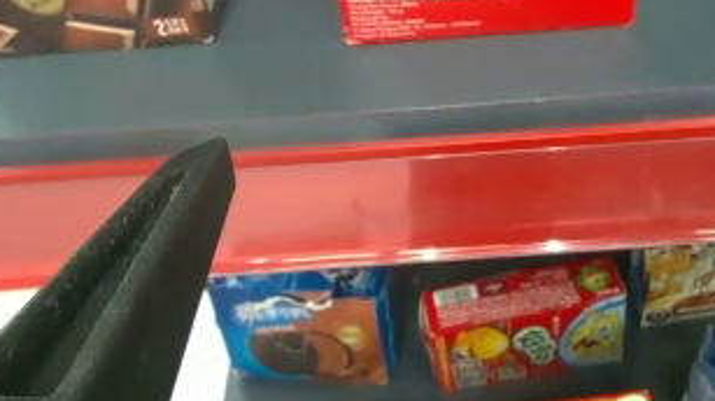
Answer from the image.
Query: Of the spot at (x=122, y=52) and the spot at (x=133, y=322), which lies nearer to the camera?
Result: the spot at (x=133, y=322)
Query: Give me the range from the camera to the spot at (x=59, y=36).
Result: 0.265 m
Query: Estimate the real-world distance between the spot at (x=620, y=78) and the spot at (x=278, y=304).
Result: 0.376 m
Query: What's the distance from my viewpoint to the spot at (x=620, y=78)?
Result: 0.231 m
Query: which is nearer, the spot at (x=278, y=304) or the spot at (x=54, y=148)
Result: the spot at (x=54, y=148)
Query: From this vantage point, how far off is the spot at (x=406, y=245)?
Result: 0.237 m
